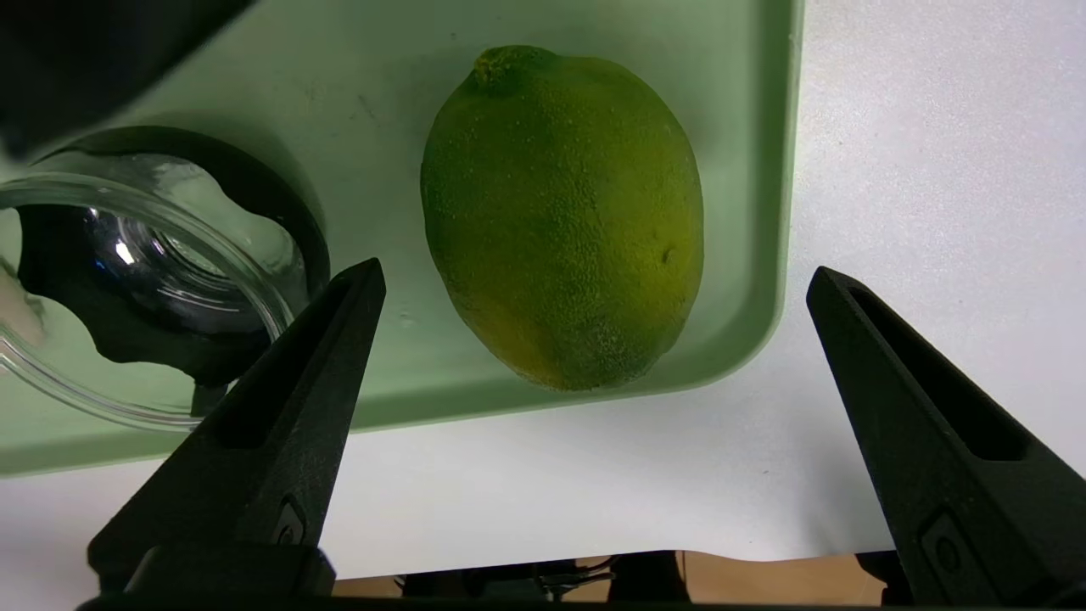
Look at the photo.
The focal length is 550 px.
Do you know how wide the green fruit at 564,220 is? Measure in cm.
5.8 centimetres

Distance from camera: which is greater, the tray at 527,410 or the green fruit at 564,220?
the tray

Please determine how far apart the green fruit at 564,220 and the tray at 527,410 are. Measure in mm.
123 millimetres

